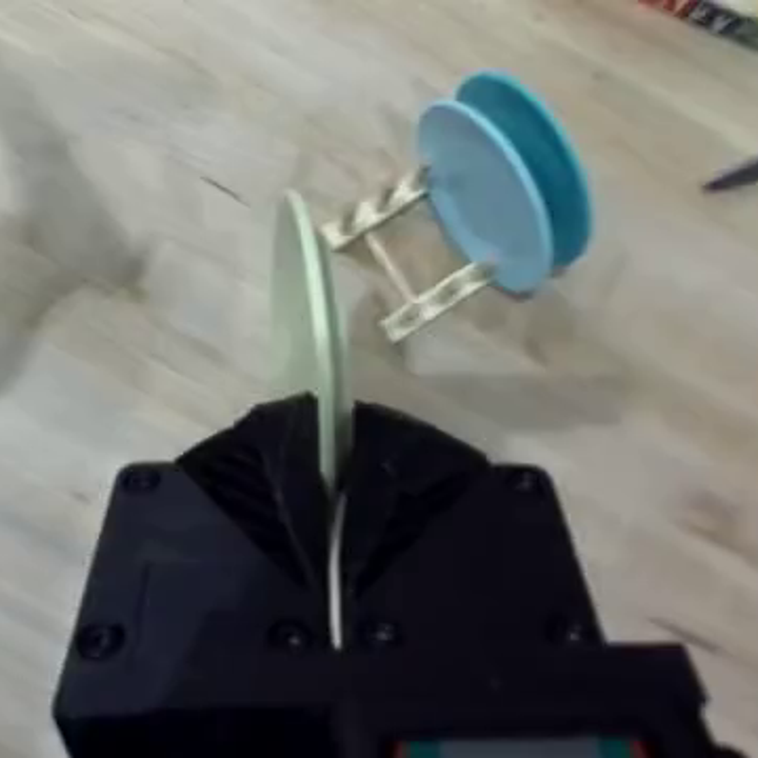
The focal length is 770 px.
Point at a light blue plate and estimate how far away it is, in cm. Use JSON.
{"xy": [489, 207], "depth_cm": 42.6}
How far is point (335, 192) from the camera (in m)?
0.487
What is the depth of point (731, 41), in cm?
49.3
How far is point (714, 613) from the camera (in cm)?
48.4
